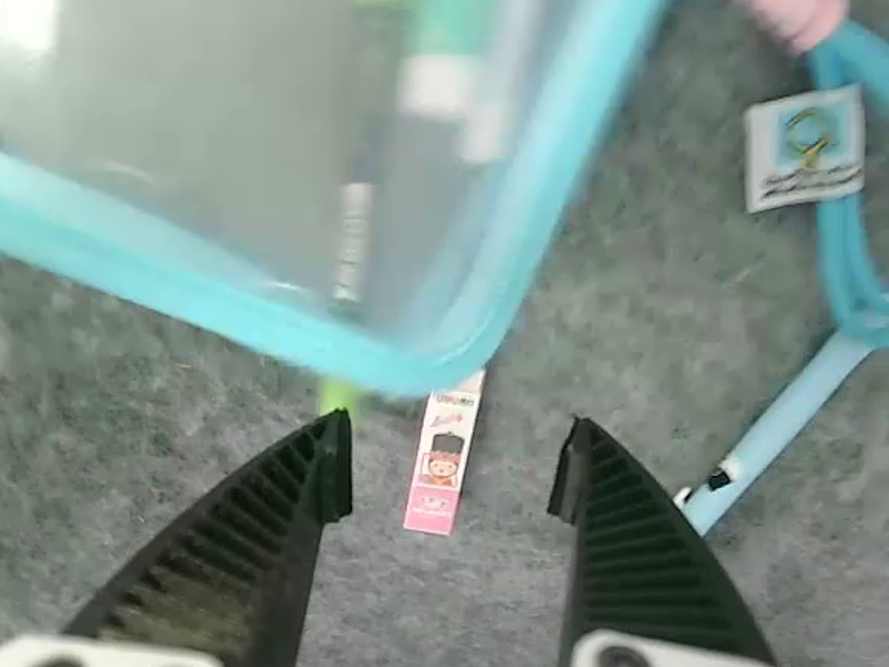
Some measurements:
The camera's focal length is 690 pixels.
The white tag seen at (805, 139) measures 3 cm across.
